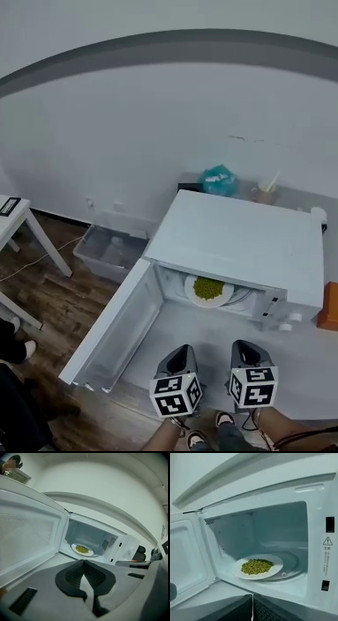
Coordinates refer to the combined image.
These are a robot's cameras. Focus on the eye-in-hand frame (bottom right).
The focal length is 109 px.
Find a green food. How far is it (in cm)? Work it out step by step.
Location: (256, 566)
Opposite edges: (241, 567), (271, 567)
Size in pixels = 271 - 241 = 30 px
Real size ≈ 8.8 cm
Distance = focal length * real size / size in pixels = 109 * 8.8 / 30 = 32.0 cm
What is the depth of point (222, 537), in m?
0.39
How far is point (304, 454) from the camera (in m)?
0.66
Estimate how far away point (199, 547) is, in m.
0.31
